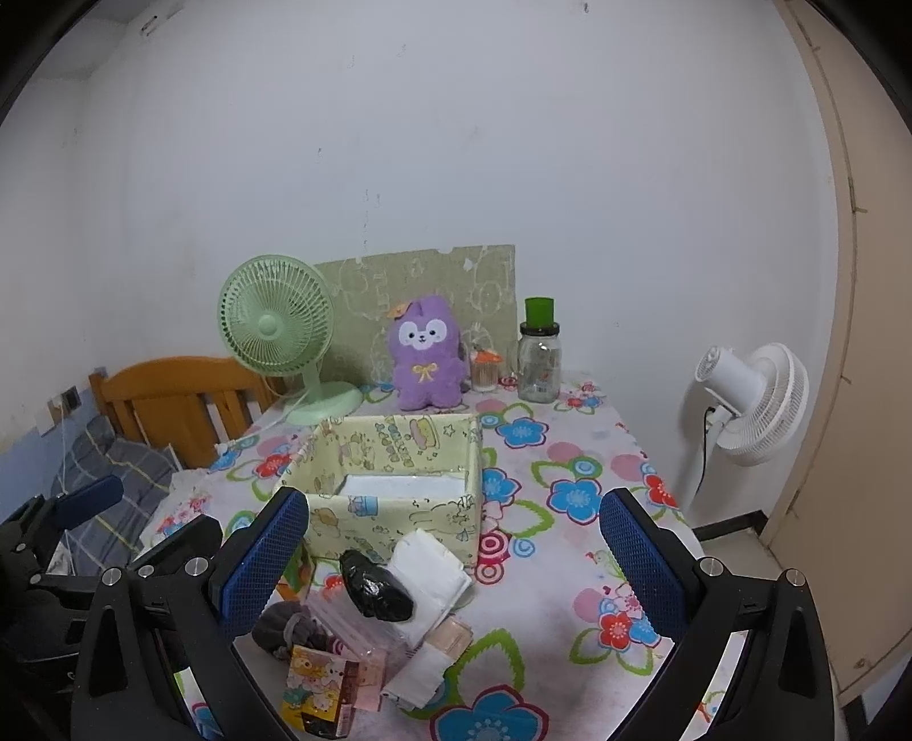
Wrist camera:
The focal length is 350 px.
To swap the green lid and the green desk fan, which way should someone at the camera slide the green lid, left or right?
left
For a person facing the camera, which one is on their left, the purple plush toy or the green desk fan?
the purple plush toy
